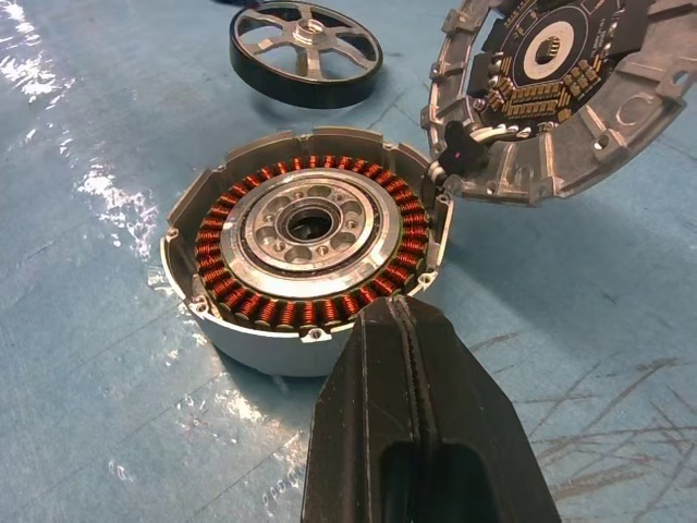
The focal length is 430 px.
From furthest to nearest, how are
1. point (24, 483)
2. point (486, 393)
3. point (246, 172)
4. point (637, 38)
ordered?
1. point (246, 172)
2. point (24, 483)
3. point (637, 38)
4. point (486, 393)

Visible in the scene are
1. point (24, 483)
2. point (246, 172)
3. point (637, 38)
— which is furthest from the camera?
point (246, 172)

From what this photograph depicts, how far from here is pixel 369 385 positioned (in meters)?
0.066

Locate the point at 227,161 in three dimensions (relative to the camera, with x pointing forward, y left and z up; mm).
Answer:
(168, 46, 39)

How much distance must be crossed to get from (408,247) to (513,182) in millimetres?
37

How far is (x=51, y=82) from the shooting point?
292mm

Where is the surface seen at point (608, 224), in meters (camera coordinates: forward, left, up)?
(0.174, -0.108, 0.015)

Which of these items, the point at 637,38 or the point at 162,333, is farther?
the point at 162,333

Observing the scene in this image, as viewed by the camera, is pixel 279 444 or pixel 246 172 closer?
pixel 279 444

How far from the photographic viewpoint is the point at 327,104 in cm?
23.0

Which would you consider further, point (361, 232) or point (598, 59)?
point (361, 232)

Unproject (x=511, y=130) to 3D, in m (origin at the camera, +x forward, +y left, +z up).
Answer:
(0.133, -0.052, 0.041)

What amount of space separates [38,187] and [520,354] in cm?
23.7

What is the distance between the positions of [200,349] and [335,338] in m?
0.061

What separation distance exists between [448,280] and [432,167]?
0.043 metres

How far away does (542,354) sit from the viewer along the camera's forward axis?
0.461ft

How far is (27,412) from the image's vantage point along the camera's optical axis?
0.142m

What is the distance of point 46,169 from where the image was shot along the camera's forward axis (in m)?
0.226

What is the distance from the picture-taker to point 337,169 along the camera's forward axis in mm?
165

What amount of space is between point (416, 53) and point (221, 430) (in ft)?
0.842

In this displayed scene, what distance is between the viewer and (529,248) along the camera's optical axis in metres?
0.168

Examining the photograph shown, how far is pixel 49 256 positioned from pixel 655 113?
219 millimetres

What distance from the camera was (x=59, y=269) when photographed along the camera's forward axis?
0.180m
